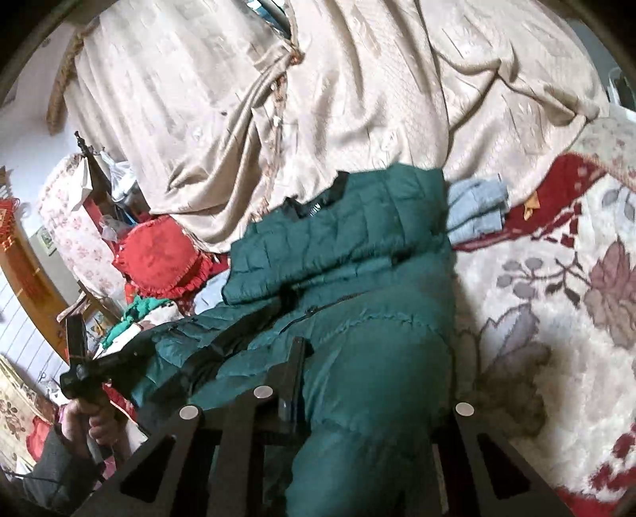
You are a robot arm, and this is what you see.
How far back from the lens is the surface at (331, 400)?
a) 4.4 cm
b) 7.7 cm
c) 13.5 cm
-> b
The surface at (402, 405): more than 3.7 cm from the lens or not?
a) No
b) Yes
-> b
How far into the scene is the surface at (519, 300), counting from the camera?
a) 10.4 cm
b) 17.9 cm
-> b
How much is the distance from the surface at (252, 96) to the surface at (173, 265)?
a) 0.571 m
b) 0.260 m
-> a
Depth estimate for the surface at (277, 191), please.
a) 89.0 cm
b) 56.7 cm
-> b
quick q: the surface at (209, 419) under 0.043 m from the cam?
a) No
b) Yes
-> a
